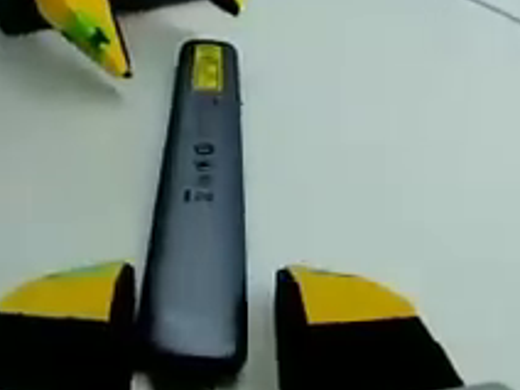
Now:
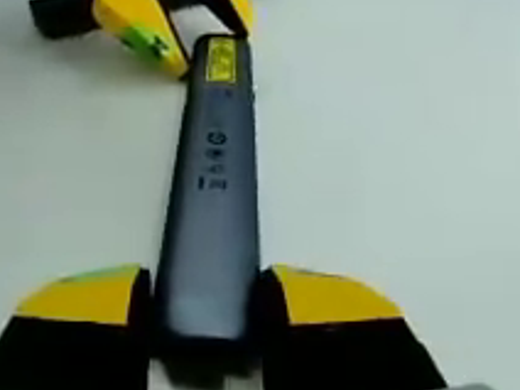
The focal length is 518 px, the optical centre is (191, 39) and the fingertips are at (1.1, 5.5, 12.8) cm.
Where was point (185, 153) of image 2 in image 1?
[171, 163]
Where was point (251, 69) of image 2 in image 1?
[238, 78]
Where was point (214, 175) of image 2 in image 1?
[201, 187]
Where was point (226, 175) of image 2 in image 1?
[213, 187]
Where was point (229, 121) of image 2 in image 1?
[216, 131]
